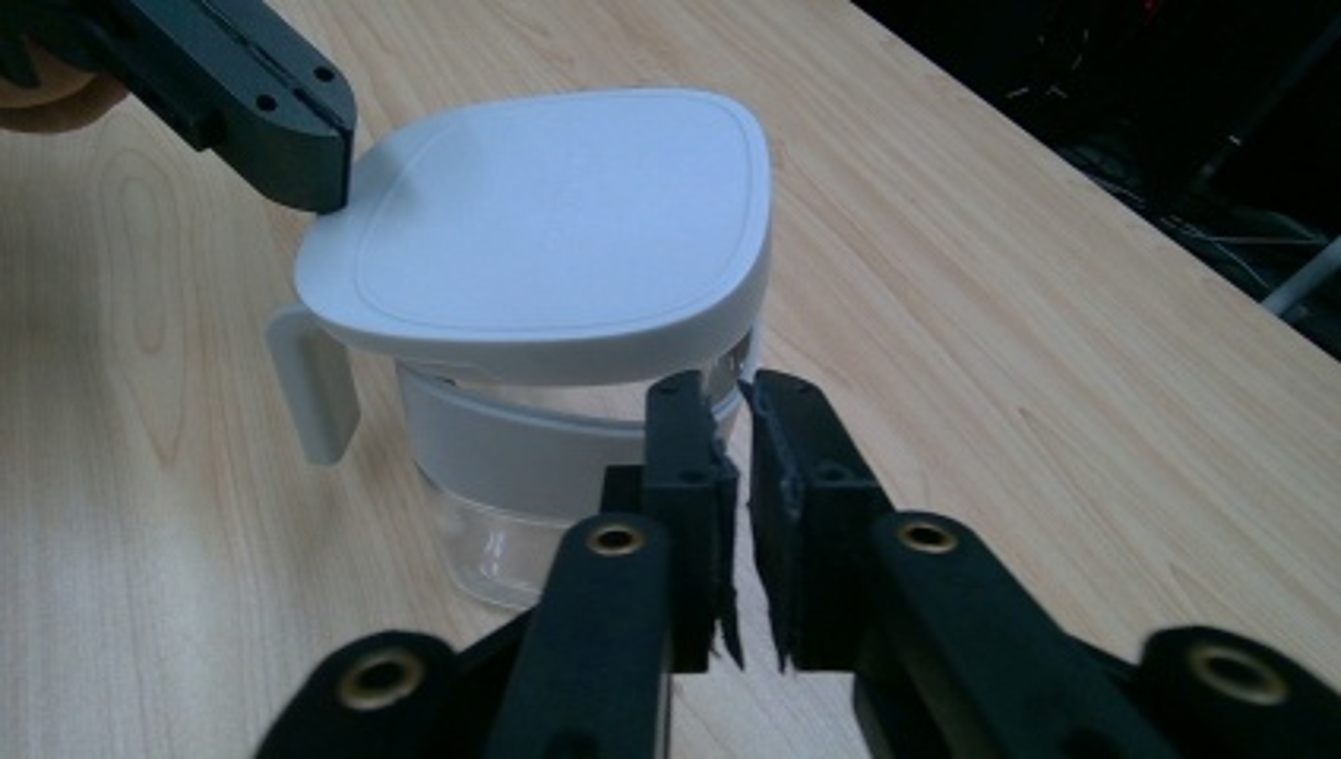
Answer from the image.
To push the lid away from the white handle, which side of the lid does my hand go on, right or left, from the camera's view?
left
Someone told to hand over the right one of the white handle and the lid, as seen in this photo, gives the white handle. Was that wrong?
yes
